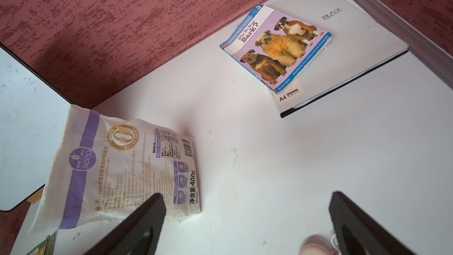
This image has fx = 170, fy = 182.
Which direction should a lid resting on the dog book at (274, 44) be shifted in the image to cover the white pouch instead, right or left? left
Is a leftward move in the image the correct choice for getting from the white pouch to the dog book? no
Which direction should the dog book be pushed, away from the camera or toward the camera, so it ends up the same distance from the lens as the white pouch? toward the camera
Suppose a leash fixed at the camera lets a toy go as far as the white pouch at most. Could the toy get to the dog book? no
